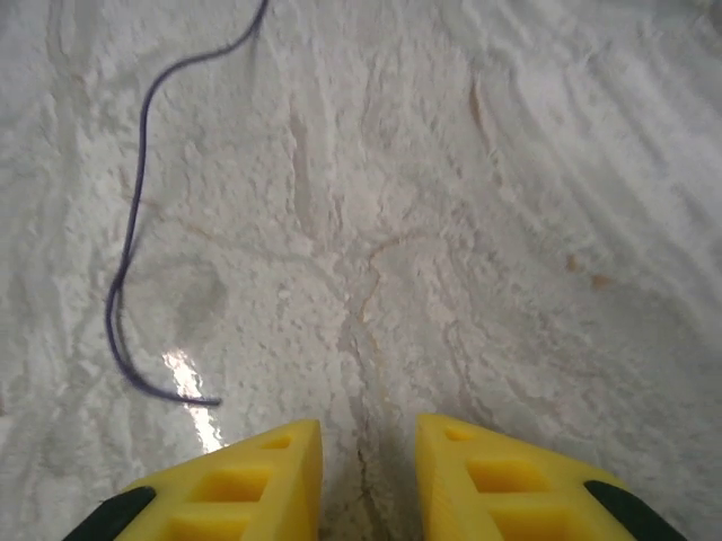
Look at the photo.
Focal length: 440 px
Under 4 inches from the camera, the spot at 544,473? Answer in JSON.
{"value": true}
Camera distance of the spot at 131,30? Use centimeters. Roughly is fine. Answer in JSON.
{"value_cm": 17}
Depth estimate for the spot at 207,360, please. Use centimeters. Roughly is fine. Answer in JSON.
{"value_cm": 12}
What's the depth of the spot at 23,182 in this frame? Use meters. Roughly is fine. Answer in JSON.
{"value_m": 0.15}
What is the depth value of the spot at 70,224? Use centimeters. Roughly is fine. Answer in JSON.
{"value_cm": 14}
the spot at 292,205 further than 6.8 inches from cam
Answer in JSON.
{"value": false}
